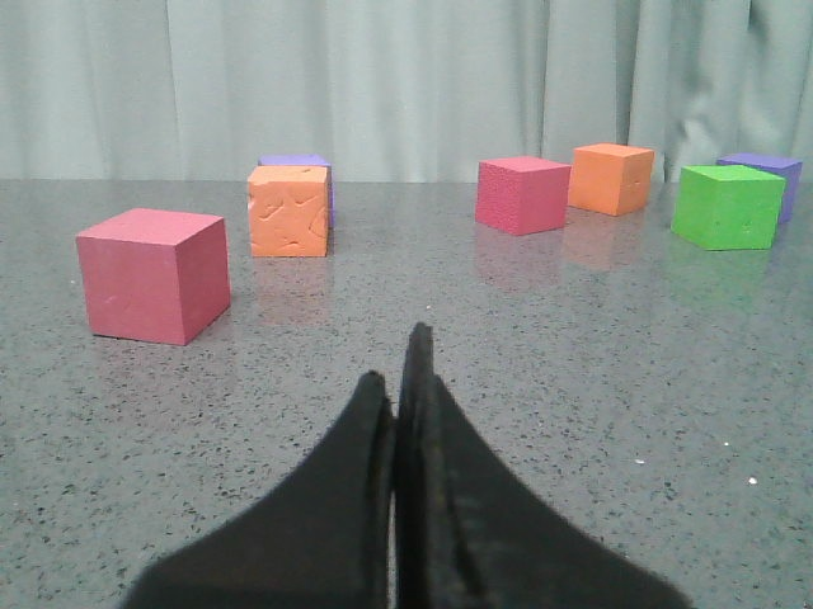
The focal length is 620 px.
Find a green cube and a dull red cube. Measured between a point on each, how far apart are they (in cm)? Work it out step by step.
Green cube: pixel (728, 207), depth ≈ 52.5 cm
Dull red cube: pixel (153, 274), depth ≈ 34.4 cm
Gap in the image plane ≈ 41.2 cm
Depth gap = 52.5 - 34.4 = 18.1 cm
Total distance = √(gap in the image plane² + depth gap²) = √(41.2² + 18.1²) = 45.0 cm
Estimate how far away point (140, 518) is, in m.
0.231
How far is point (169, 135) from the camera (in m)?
0.746
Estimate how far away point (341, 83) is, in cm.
73.6
